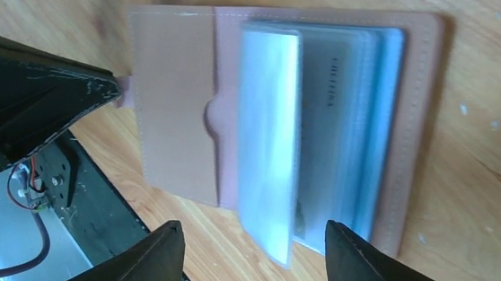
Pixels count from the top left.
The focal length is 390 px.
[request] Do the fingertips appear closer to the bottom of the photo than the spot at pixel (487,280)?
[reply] No.
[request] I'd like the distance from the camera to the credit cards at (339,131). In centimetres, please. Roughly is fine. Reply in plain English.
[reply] The credit cards at (339,131) sits about 15 cm away.
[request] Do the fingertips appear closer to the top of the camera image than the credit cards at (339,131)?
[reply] No.
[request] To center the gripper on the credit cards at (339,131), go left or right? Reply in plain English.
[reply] Confirmed: right.
